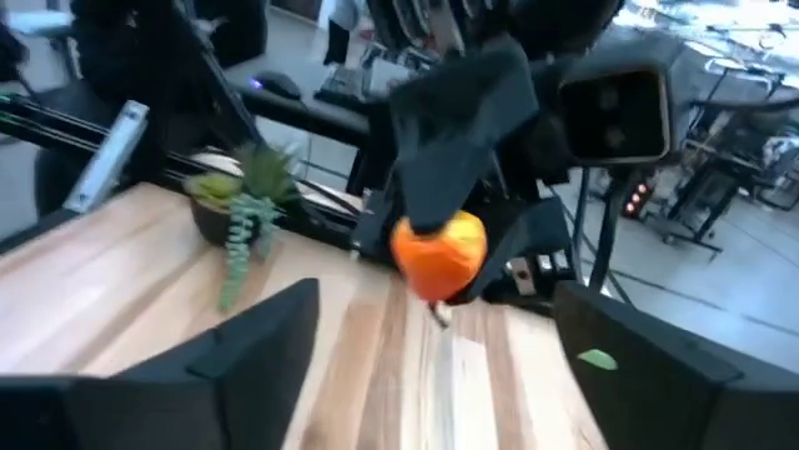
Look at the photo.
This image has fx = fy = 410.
Tell me the gap between the fingertips and the spiky green potted plant @ (237, 204). (Unit: meters) Digits only.
0.399
